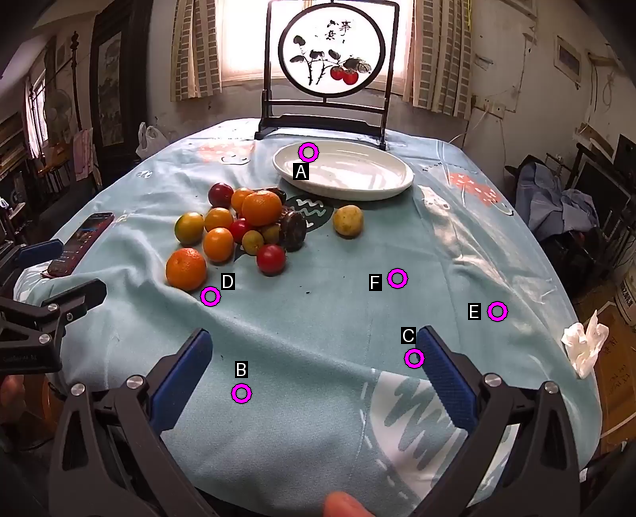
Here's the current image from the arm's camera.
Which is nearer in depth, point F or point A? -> Point F
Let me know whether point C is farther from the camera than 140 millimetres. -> Yes
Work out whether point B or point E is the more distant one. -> Point E
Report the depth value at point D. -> 223 millimetres
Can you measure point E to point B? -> 259 millimetres
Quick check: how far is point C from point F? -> 95 millimetres
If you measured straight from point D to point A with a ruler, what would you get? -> 381 millimetres
